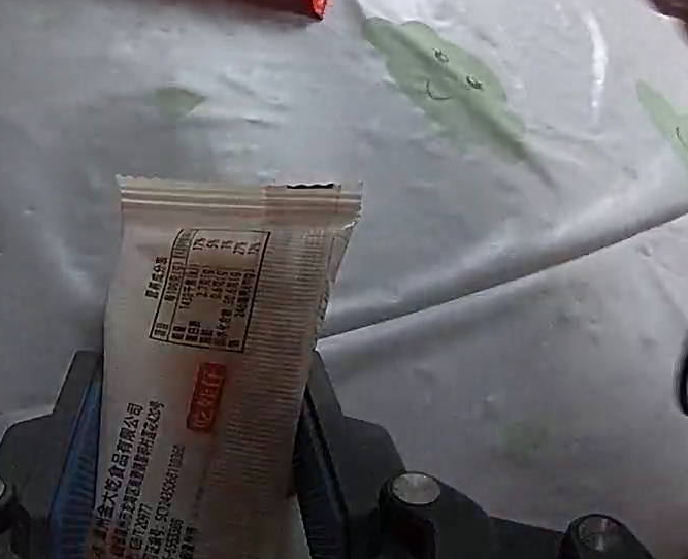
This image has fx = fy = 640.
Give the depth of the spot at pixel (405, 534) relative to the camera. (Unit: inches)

Maybe 3.0 inches.

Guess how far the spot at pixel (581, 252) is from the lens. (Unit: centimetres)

The depth is 18.7 centimetres.

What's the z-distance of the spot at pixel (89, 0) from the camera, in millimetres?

It's roughly 170 millimetres from the lens.

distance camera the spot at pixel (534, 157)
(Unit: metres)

It's 0.200 metres away.

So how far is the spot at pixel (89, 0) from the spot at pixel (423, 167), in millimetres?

About 114 millimetres.

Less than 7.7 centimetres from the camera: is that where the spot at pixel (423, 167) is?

nope

